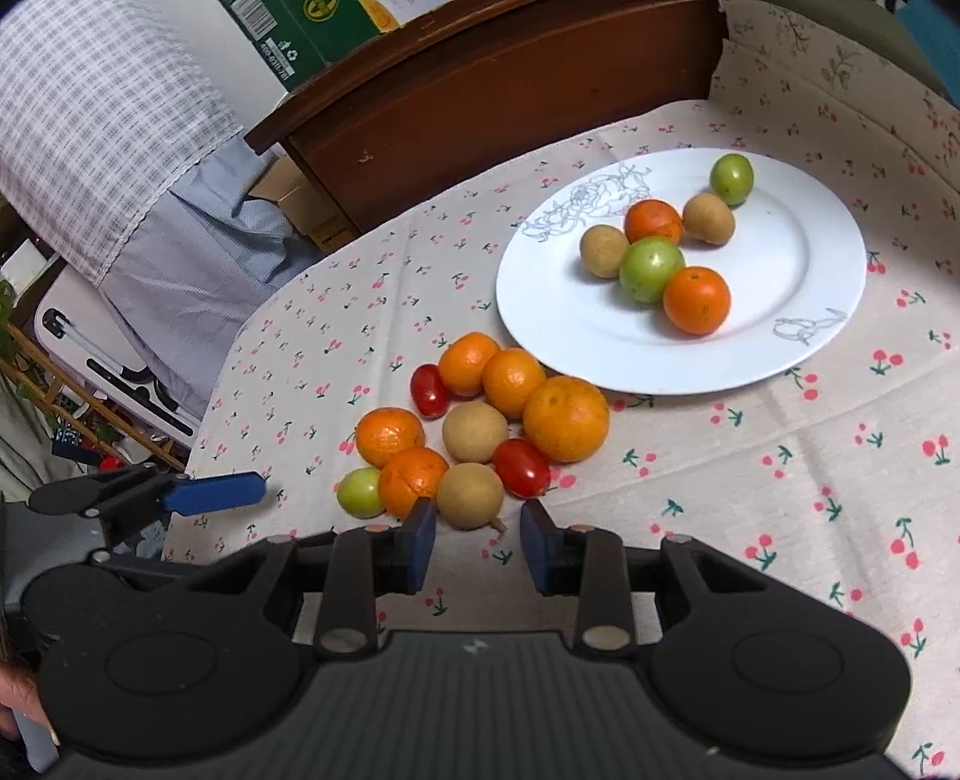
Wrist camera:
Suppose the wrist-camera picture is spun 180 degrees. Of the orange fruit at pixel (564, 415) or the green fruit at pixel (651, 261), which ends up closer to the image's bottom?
the green fruit
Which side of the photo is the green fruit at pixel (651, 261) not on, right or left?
left
